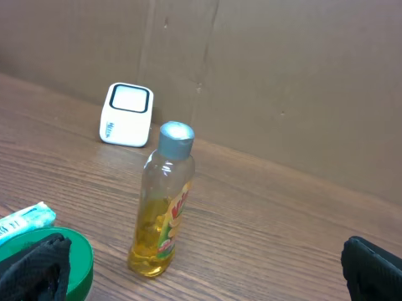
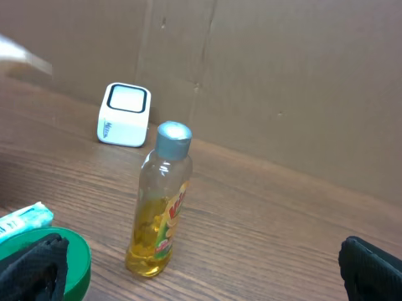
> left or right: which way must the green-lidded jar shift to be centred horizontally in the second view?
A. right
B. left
A
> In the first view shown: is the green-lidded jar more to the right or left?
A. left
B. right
A
